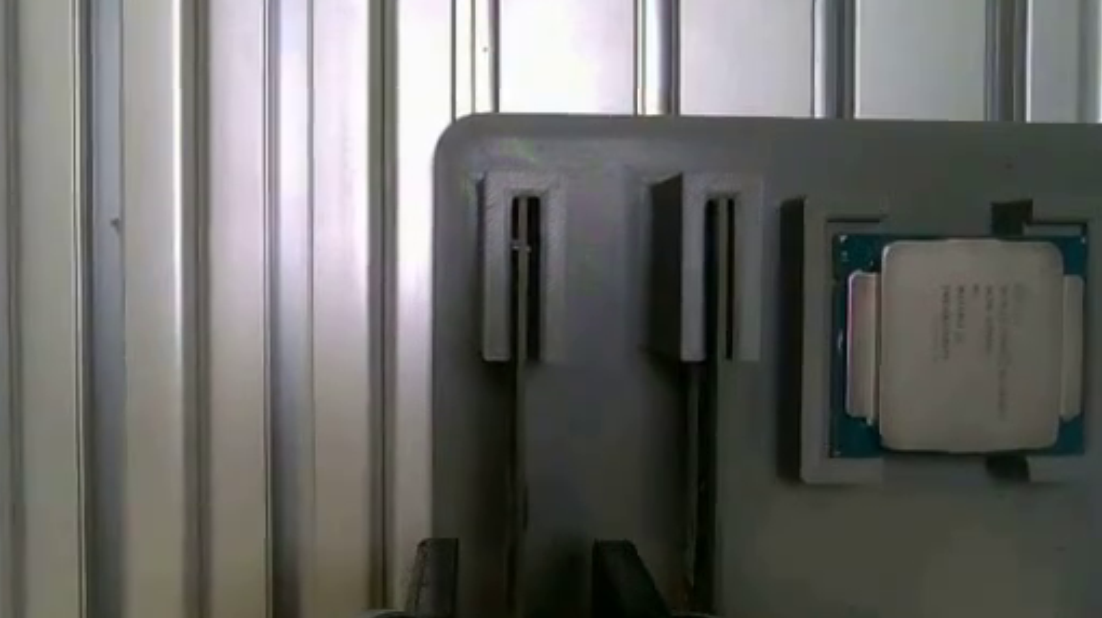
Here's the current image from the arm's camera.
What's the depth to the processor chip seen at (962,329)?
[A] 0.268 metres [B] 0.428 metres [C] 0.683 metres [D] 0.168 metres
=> [D] 0.168 metres
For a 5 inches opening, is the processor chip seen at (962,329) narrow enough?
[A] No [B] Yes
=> [B] Yes
